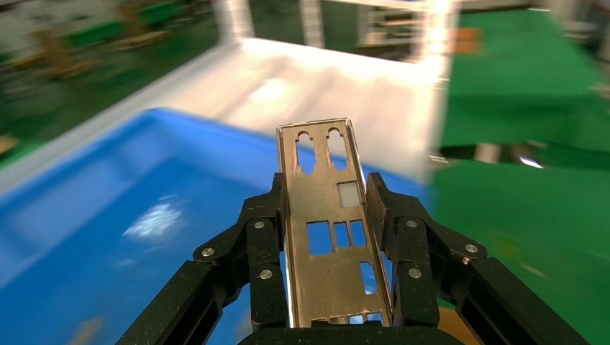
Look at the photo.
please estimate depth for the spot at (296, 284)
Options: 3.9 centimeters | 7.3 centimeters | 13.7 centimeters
13.7 centimeters
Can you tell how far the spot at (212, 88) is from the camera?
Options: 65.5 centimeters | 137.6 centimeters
65.5 centimeters
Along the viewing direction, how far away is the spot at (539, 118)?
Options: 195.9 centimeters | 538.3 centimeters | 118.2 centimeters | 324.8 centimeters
118.2 centimeters
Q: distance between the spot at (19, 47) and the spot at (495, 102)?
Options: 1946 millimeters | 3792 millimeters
3792 millimeters
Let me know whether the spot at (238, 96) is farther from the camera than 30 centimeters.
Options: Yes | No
Yes
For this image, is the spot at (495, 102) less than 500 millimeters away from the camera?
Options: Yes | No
No
